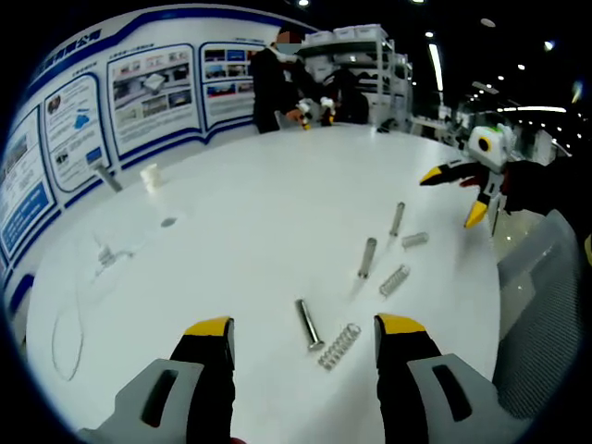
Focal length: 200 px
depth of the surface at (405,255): 26.0 cm
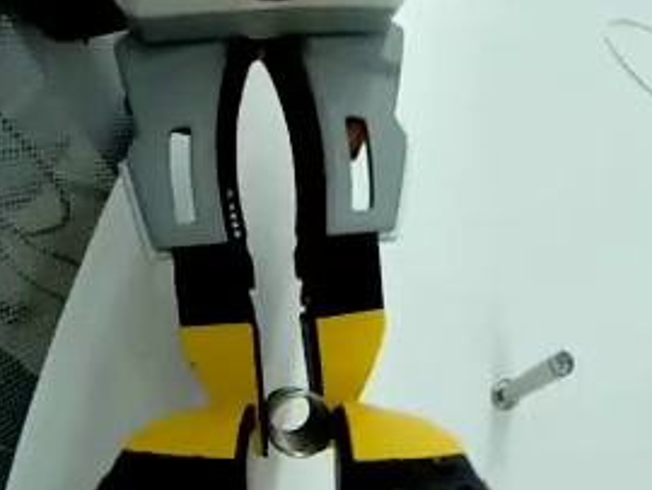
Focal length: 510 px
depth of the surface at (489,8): 43.5 cm
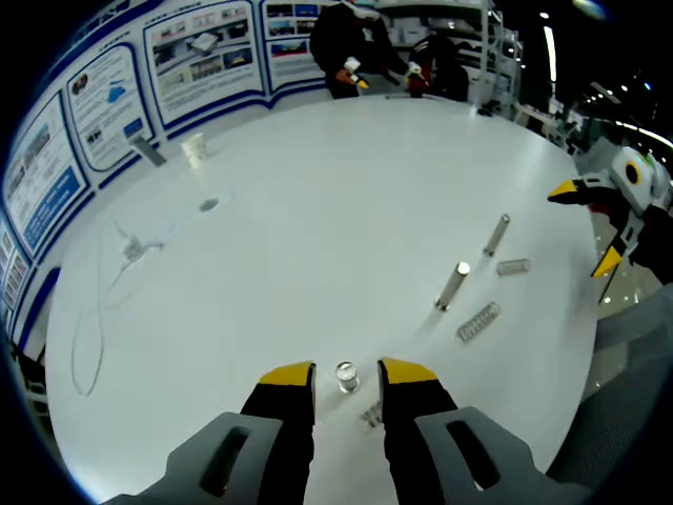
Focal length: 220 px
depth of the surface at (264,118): 77.0 cm
